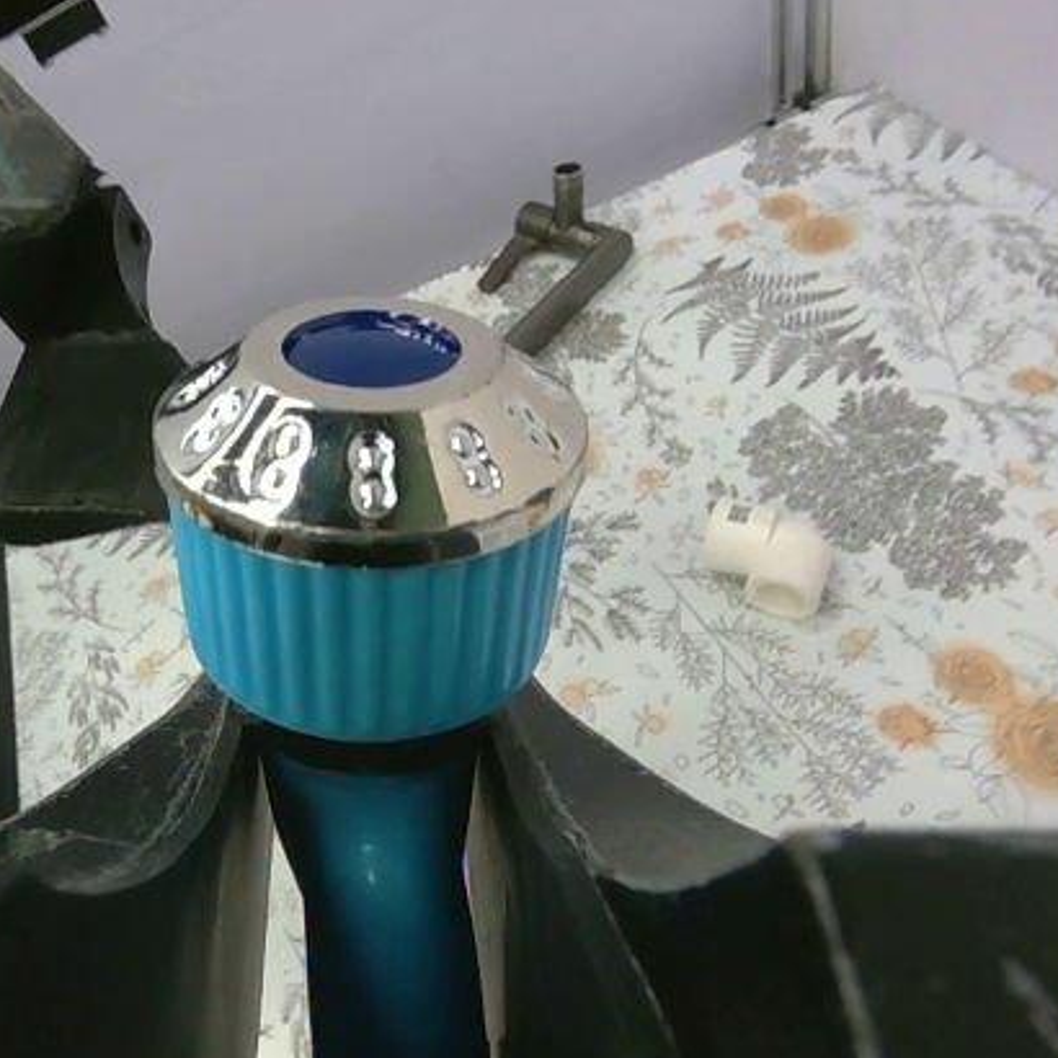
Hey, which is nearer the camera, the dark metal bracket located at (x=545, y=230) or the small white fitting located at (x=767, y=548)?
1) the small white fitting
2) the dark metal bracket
1)
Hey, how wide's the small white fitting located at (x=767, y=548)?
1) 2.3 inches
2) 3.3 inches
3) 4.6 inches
1)
